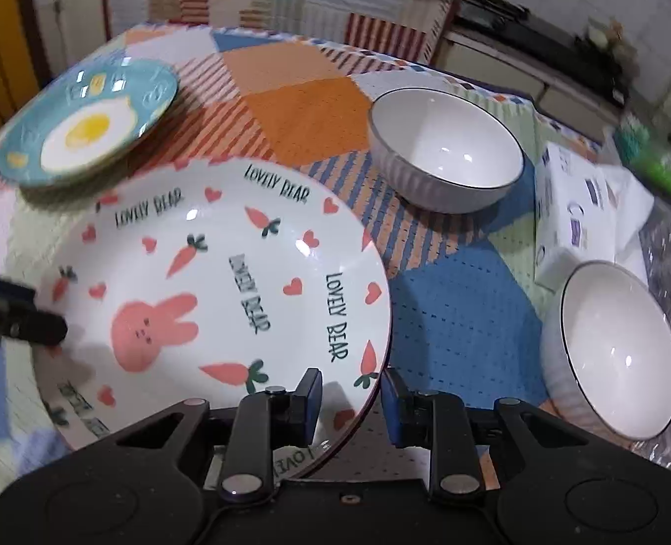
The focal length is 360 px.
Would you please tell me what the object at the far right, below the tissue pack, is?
A white bowl with a dark rim.
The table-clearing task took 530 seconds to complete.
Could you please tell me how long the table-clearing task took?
The table-clearing task took 530 seconds.
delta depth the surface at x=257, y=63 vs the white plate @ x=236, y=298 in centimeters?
18.5
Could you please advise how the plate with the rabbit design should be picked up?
Grip its rim gently and keep it level.
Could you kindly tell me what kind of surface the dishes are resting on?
A table with a colourful patchwork-patterned cloth.
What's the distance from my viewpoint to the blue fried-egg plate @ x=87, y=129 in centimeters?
30.6
